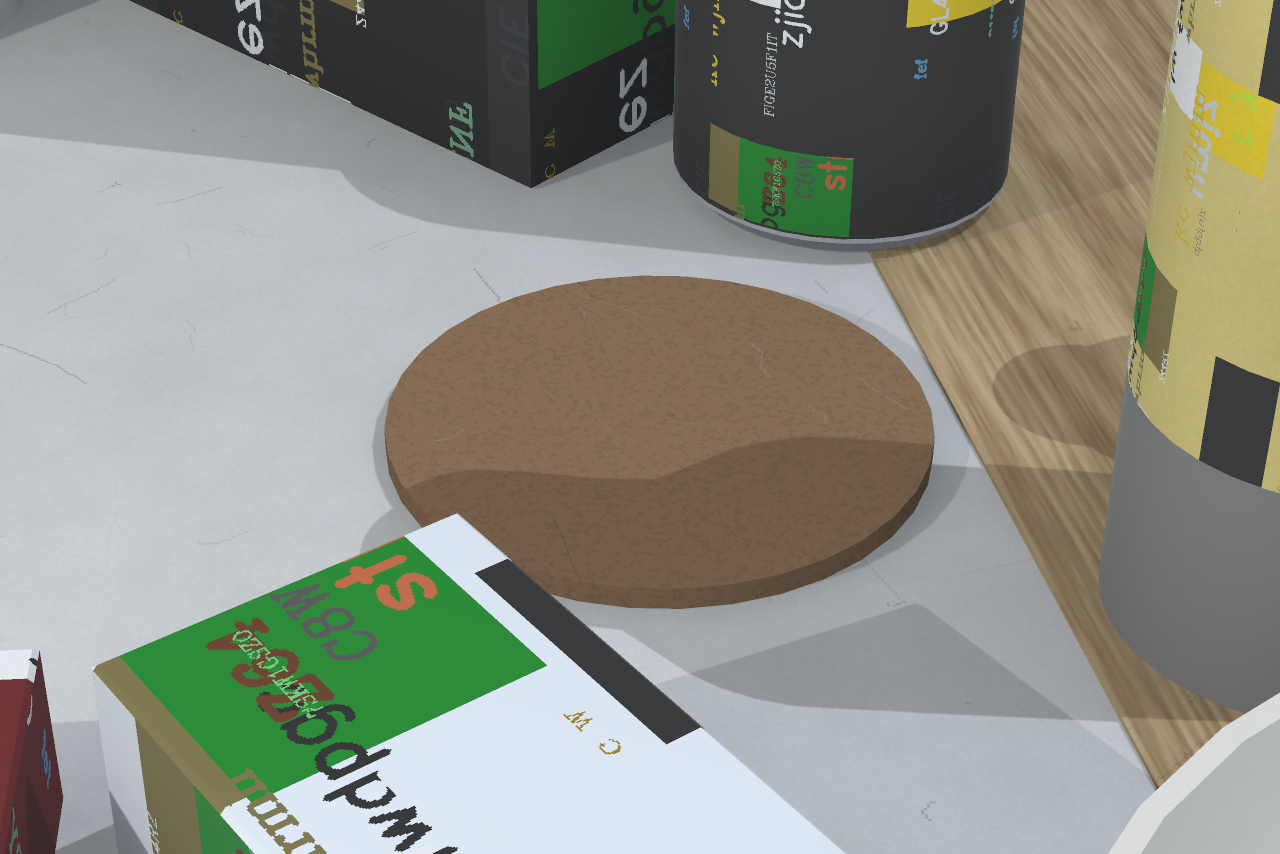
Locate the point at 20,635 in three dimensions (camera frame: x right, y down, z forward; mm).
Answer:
(-95, 32, 395)

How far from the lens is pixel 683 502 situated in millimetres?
418

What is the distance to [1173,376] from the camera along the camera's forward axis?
1.195 ft

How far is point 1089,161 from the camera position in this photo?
1.703ft

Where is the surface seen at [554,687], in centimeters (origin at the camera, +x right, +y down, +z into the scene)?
(-1.1, 3.2, 32.1)

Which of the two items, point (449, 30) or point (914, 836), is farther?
point (449, 30)

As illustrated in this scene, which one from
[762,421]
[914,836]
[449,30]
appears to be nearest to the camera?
[914,836]

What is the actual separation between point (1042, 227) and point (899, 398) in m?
0.072

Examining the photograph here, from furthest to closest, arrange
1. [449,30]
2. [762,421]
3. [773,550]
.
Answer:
[449,30] > [762,421] > [773,550]

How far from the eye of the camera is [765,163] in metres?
0.479

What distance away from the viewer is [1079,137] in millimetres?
527

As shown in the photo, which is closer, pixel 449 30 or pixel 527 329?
pixel 527 329

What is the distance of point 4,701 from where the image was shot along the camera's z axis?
1.112ft

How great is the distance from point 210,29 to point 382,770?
0.948 feet

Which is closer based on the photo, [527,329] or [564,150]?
[527,329]

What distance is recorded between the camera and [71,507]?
422 mm

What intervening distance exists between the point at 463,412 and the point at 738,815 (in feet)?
0.492

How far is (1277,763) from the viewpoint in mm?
296

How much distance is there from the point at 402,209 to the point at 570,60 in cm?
4.4

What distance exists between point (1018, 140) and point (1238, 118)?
191mm

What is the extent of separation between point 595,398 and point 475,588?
109mm

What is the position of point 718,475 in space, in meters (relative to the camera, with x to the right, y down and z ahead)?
(0.013, 0.008, 0.424)

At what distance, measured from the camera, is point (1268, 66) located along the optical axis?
32.9 cm
